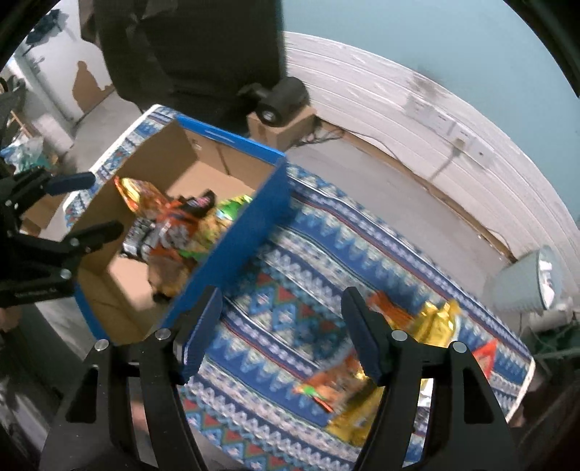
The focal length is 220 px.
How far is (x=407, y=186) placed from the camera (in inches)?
30.38

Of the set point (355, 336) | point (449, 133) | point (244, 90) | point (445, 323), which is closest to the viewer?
point (355, 336)

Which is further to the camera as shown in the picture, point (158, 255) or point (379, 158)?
point (379, 158)

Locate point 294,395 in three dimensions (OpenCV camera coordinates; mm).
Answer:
(17, 211, 239)

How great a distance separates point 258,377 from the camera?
0.810 ft

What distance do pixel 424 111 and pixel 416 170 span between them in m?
0.266

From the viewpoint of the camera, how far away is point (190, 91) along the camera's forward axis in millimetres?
546

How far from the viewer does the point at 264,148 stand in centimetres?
24.8

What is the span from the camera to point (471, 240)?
0.667 metres

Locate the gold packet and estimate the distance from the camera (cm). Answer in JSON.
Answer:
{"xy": [435, 322], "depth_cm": 21.6}

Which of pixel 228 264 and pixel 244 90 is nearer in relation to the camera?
pixel 228 264

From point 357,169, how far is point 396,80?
39.0 cm

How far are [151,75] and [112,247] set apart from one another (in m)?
0.538

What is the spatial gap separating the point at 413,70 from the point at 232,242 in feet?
2.316

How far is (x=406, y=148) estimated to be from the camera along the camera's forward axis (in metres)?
0.700

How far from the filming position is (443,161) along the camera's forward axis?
61.3 centimetres

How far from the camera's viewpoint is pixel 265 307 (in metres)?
0.273

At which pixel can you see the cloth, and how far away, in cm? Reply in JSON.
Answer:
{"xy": [290, 319], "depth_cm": 27.2}

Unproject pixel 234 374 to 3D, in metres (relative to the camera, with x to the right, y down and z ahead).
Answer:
(-0.060, 0.181, 0.245)
